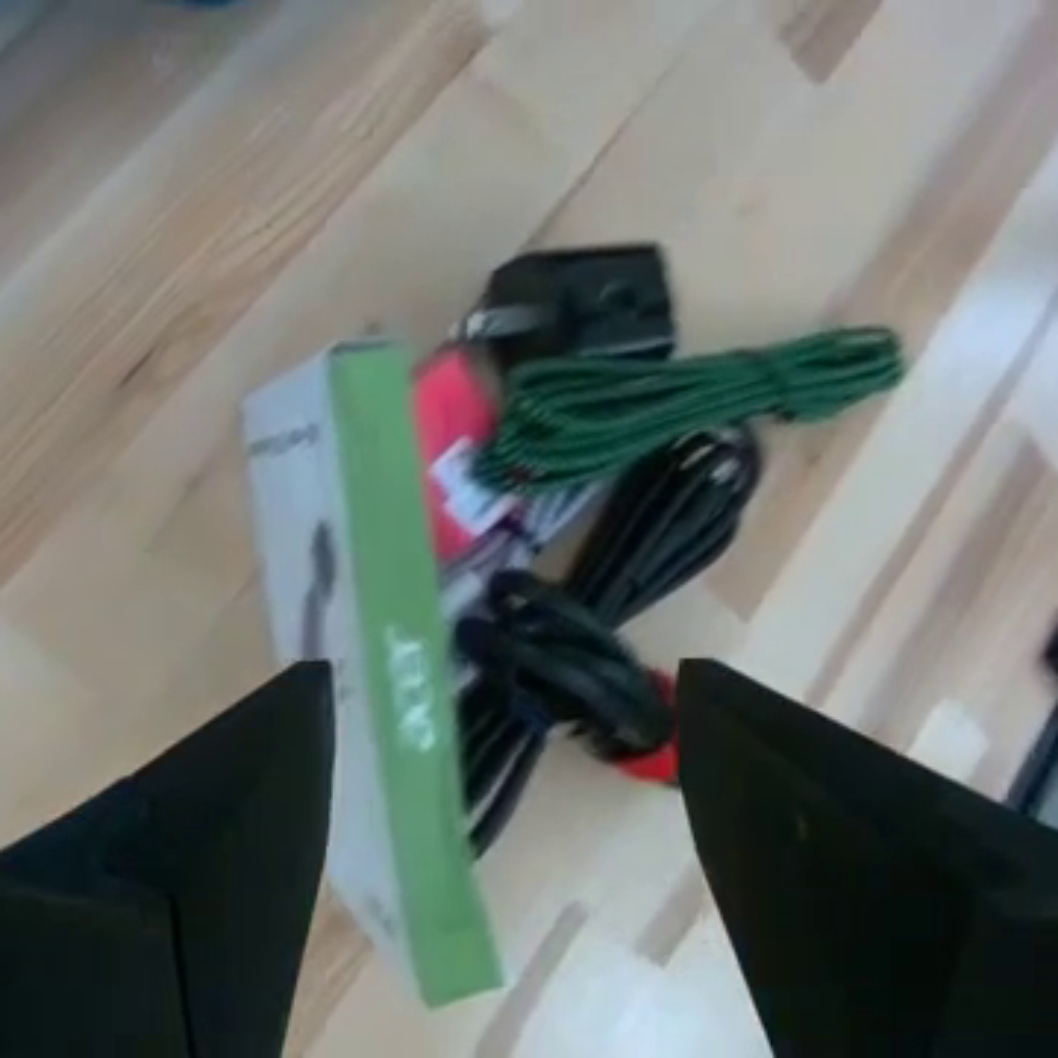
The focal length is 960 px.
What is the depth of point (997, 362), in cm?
35.1
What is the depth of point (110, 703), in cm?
22.5
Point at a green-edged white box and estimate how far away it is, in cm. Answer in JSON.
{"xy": [339, 489], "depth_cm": 16.0}
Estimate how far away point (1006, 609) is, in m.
0.355
